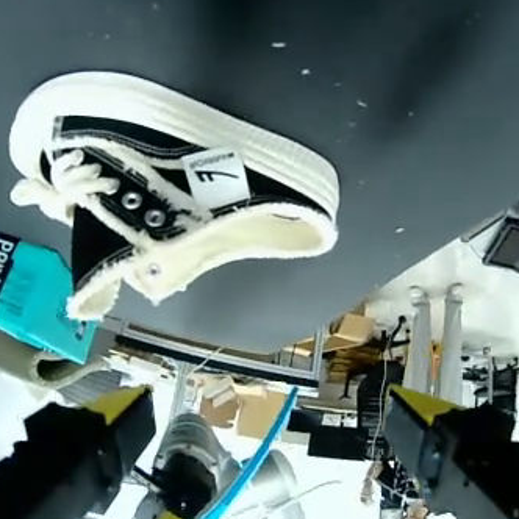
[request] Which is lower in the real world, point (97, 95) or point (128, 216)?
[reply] It's point (97, 95).
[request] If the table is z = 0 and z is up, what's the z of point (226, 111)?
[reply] Its height is 0 mm.
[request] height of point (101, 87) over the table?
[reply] Its height is 18 mm.
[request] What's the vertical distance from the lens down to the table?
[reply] The camera is at 174 mm.
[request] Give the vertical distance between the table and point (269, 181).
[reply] Its height is 38 mm.
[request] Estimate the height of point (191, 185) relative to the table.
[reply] Its height is 61 mm.
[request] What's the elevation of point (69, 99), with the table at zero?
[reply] Its height is 29 mm.
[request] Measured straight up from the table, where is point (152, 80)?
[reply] It's 0 mm up.
